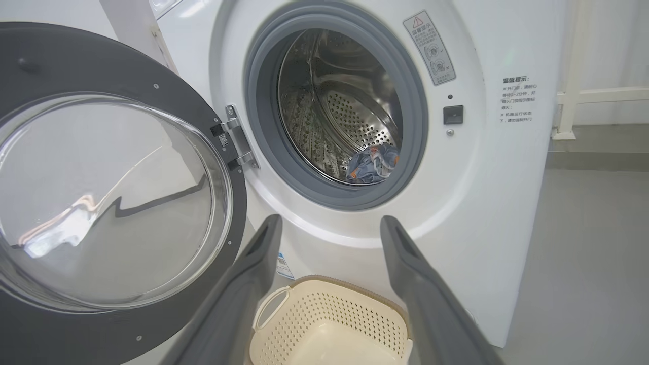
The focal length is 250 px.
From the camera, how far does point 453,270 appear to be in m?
0.413

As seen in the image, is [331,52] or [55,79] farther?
[331,52]

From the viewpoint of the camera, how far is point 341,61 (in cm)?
69.1

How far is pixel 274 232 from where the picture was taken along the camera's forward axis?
0.317ft

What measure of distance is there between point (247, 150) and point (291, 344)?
18.09 inches

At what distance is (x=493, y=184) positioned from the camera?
1.002 ft

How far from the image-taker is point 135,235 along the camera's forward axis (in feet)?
1.411

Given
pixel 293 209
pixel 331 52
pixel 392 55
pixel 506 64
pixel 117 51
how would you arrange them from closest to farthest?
pixel 506 64, pixel 392 55, pixel 117 51, pixel 293 209, pixel 331 52

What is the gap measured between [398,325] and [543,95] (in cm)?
42.3

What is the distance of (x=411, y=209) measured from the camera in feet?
1.350

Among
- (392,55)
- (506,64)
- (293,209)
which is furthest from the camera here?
(293,209)

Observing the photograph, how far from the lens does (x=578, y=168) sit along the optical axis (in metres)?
0.869

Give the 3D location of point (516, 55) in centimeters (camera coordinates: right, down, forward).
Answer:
(18.6, -14.4, 22.9)

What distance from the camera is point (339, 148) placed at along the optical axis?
2.696ft

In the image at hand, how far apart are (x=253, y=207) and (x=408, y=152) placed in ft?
1.362

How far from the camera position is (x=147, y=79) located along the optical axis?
0.398 meters

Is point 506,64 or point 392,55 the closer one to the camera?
point 506,64

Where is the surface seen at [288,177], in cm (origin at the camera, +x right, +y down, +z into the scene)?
(-7.7, -5.7, 53.1)

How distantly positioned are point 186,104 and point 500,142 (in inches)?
19.40

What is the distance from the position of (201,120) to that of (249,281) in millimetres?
477

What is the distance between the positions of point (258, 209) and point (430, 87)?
46.1cm

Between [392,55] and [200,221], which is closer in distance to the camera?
[392,55]

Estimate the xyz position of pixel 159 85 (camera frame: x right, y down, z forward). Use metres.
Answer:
(-0.279, -0.201, 0.411)
